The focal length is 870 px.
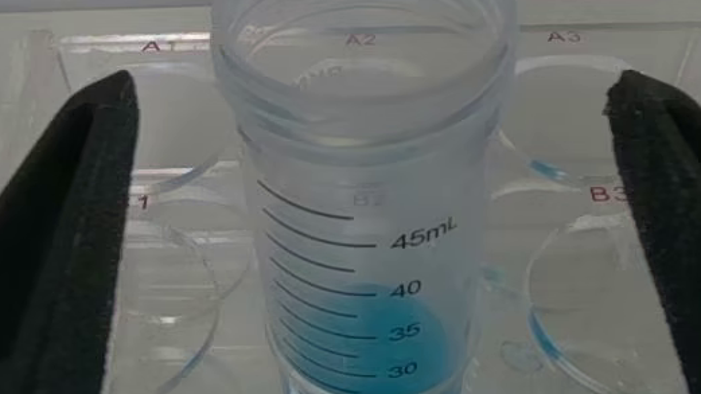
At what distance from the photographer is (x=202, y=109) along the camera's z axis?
25.1 centimetres

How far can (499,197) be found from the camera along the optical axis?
0.230 meters

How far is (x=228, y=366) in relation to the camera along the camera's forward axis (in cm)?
20.1

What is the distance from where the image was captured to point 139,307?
21.2 centimetres

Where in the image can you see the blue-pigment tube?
(365,211)

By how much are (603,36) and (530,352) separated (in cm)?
11.7

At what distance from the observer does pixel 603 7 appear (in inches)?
11.16

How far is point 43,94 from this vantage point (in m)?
0.258

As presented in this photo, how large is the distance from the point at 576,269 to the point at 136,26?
0.157 m

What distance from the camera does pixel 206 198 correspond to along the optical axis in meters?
0.232

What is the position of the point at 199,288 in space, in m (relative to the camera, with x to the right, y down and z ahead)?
(-0.037, 0.022, 0.213)

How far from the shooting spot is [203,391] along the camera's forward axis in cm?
19.8

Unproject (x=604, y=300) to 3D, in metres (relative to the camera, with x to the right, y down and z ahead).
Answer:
(0.059, 0.024, 0.209)

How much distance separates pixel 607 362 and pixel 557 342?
0.011m
